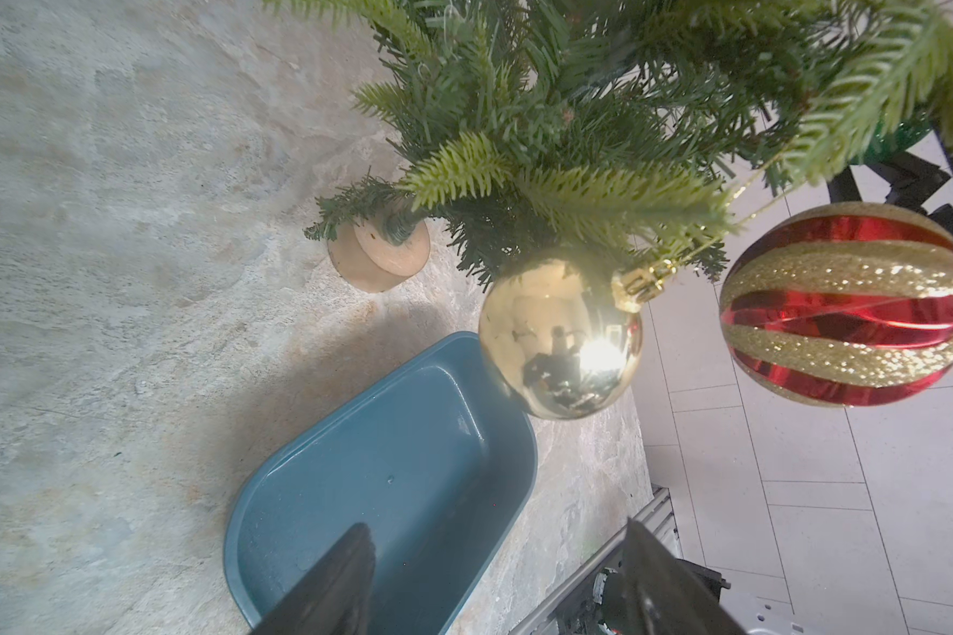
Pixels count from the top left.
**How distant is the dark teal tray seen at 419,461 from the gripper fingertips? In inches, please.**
About 10 inches

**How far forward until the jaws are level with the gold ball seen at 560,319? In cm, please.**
About 4 centimetres

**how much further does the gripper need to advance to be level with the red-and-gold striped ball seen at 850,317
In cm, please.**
About 6 centimetres

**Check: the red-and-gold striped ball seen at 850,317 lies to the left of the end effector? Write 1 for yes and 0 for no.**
0

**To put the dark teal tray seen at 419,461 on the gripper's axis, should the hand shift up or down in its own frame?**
Down

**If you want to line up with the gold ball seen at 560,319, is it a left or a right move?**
Right

